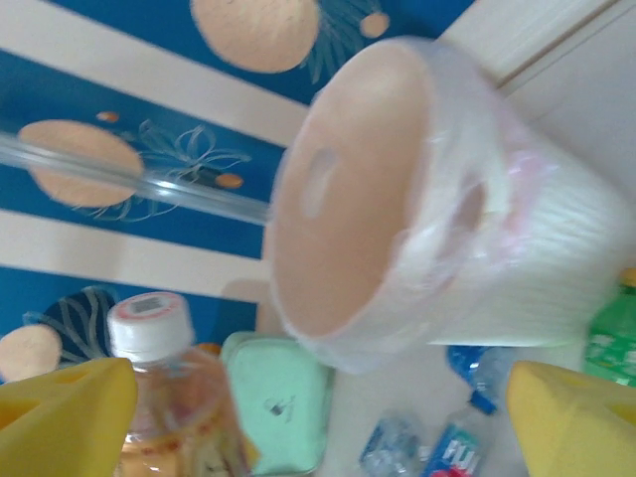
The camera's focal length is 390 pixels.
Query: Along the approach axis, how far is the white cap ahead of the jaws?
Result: 47 mm.
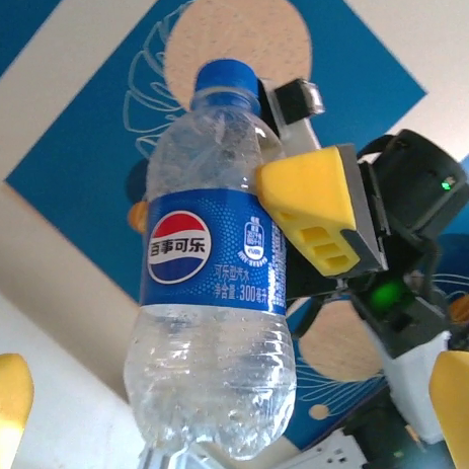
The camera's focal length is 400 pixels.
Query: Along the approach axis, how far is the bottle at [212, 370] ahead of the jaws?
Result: 25 mm.
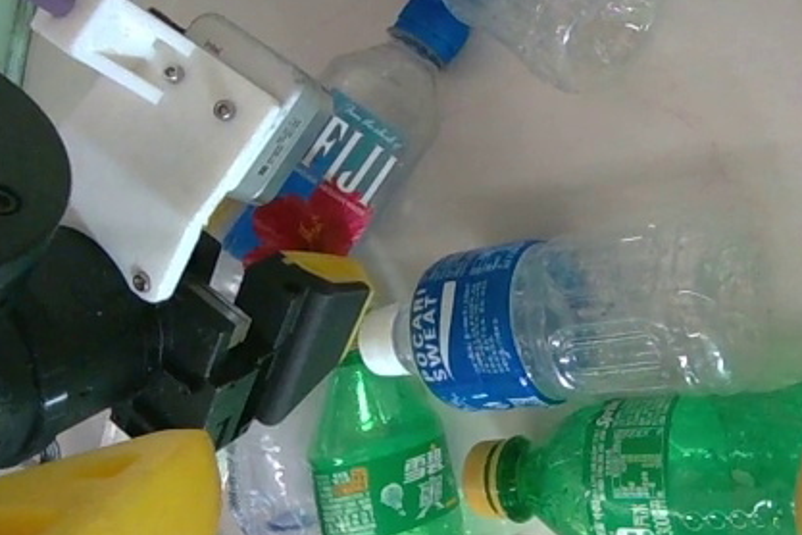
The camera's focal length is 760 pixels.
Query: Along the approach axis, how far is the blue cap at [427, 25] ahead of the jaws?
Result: 253 mm.
